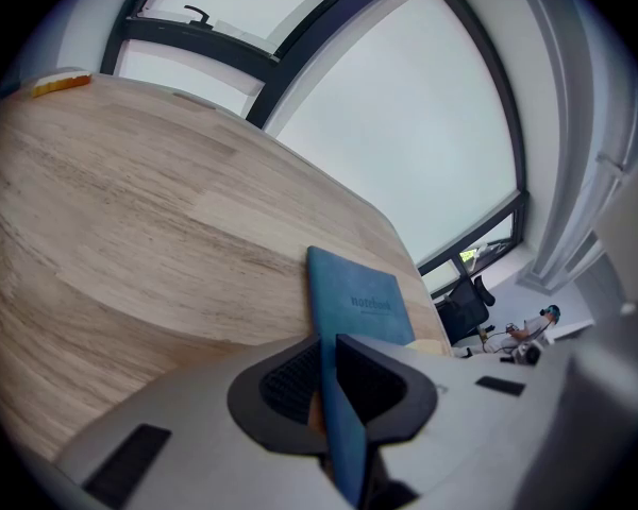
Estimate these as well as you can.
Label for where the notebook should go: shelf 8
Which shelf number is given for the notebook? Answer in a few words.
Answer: Shelf 8
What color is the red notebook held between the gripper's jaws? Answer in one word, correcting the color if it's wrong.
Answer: Blue
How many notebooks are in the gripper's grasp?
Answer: There is one notebook in the gripper's grasp.
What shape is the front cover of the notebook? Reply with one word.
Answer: Rectangular
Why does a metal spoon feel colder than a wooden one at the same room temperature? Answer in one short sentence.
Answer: Metal conducts heat away from your hand faster than wood does.
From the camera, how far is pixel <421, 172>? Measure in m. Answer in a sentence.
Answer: The camera sees pixel <421, 172> at a depth of 0.756 m.
